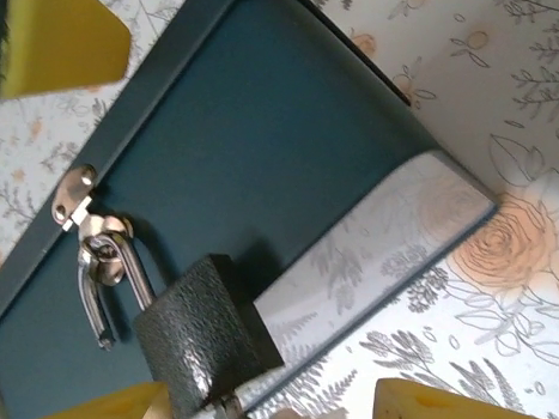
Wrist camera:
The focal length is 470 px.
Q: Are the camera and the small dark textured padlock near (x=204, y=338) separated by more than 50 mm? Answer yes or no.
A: yes
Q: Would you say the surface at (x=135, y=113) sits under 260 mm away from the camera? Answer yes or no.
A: yes
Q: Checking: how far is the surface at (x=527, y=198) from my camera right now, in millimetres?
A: approximately 191 mm
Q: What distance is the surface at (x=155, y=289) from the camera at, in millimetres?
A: approximately 129 mm
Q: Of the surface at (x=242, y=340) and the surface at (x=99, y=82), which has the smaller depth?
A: the surface at (x=242, y=340)
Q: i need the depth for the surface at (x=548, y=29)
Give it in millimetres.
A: approximately 195 mm
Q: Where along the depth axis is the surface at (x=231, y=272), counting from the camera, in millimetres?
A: approximately 106 mm
